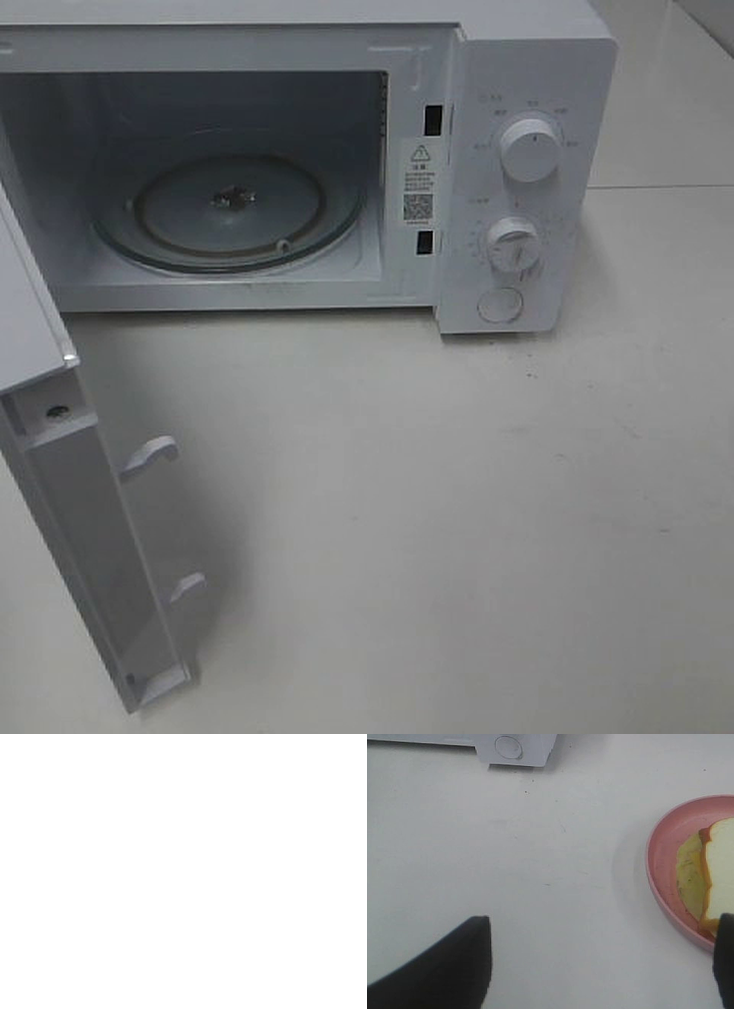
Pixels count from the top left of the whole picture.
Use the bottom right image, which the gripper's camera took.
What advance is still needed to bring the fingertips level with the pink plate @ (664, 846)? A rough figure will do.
About 12 inches.
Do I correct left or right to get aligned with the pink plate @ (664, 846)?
Right.
